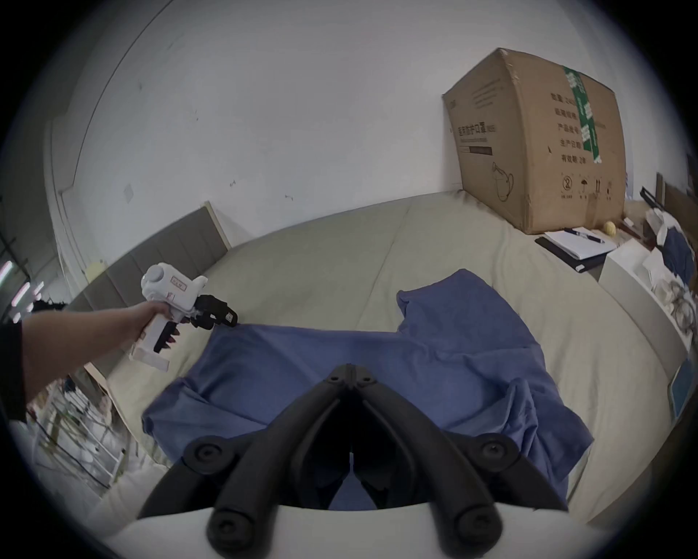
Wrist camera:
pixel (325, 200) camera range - 107.5 centimeters
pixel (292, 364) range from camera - 29.9 centimeters
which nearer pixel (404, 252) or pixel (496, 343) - pixel (496, 343)
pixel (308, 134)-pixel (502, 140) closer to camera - pixel (502, 140)
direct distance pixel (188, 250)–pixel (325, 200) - 85.3 centimeters
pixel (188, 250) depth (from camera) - 96.7 centimeters
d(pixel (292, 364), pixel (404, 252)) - 36.0 centimeters
